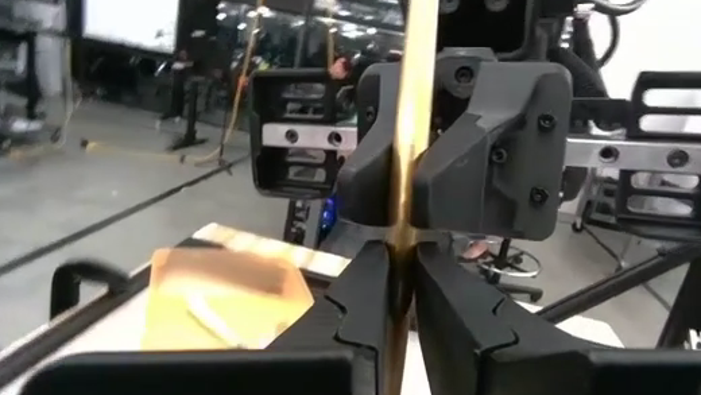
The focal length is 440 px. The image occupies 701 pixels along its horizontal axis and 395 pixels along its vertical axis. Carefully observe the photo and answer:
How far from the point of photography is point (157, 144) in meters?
4.199

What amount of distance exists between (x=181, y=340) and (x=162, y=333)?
2.3 centimetres

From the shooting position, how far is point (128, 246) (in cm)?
238.2

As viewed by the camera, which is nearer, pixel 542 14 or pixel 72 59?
pixel 542 14

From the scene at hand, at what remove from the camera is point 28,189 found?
2809 millimetres

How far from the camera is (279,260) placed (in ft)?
2.158

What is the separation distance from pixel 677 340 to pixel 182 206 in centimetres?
289.5

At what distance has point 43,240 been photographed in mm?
2277

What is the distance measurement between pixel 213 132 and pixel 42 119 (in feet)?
5.078

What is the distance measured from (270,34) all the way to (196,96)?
1024mm

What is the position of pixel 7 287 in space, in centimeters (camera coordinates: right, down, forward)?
(-145.0, 38.1, 187.1)

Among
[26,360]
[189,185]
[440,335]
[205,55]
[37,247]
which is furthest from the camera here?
[205,55]

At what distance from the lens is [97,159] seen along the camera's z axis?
3547 mm

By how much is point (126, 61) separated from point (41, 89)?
0.906 m

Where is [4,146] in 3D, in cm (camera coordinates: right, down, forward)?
(-259.0, -38.6, 328.8)

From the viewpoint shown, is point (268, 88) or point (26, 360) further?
point (26, 360)

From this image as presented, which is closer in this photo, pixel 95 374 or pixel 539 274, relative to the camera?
pixel 95 374

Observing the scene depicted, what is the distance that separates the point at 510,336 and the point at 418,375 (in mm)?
518

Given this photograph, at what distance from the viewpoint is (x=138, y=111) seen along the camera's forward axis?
16.959 feet

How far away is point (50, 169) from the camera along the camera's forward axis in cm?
318.0

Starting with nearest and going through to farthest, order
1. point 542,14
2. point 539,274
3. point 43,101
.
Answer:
1. point 542,14
2. point 539,274
3. point 43,101

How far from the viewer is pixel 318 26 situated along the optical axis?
15.026ft

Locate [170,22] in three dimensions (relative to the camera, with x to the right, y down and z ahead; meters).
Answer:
(-1.972, -1.924, 4.757)
